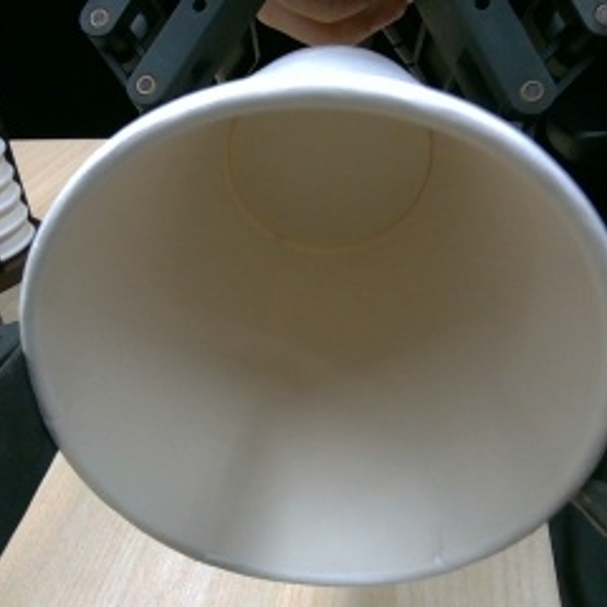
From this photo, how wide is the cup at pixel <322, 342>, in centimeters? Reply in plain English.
The cup at pixel <322, 342> is approximately 7.7 centimeters in width.

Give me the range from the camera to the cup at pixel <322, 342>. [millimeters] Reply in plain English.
From the lens, the cup at pixel <322, 342> is about 118 millimeters away.

